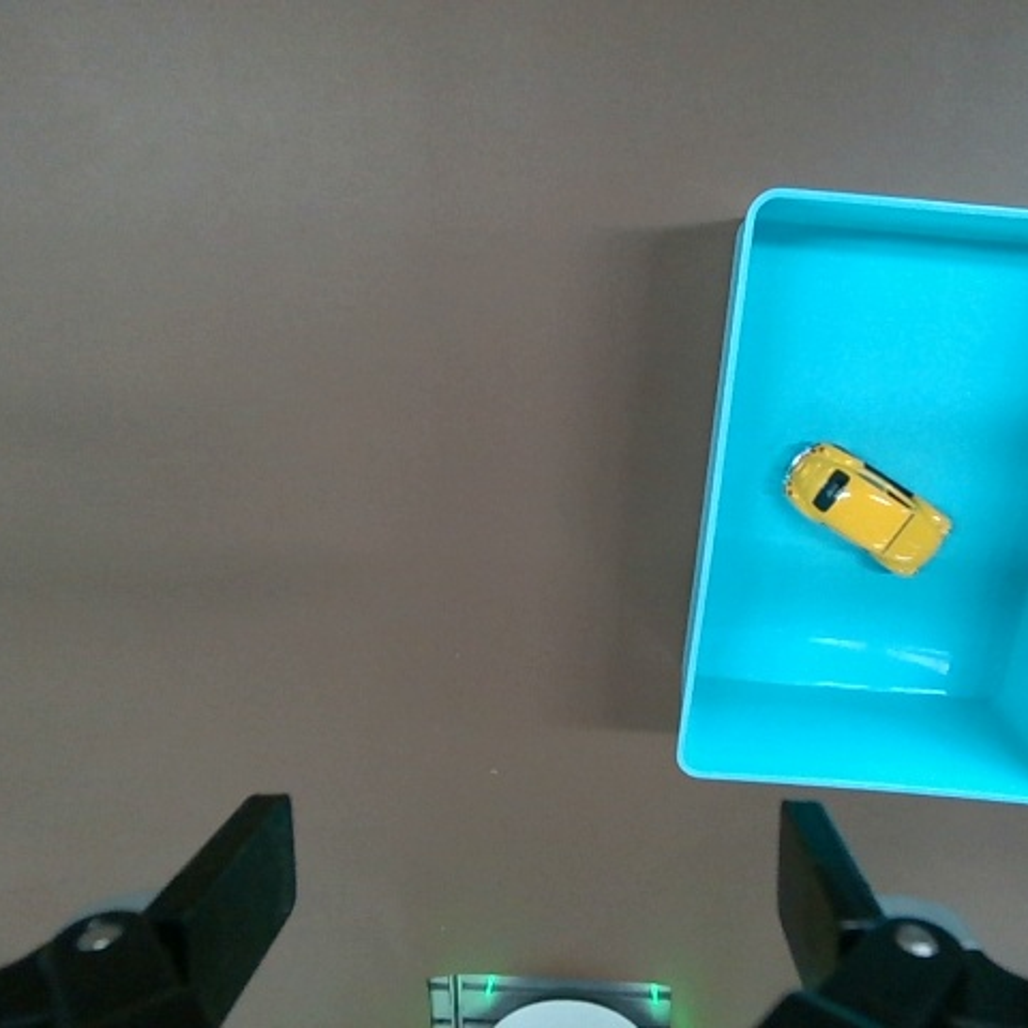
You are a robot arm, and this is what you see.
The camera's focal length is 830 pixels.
Edge to edge, how wide is the car?
A. 0.9 in B. 1.7 in
B
The car — depth?
A. 19.2 in B. 35.0 in
A
How far does the bin lie from the point of view of this shot?
A. 10.0 in B. 20.1 in
B
The bin @ x=851, y=731 from the car @ x=868, y=506, distance?
A. 5.5 in B. 11.1 in
A
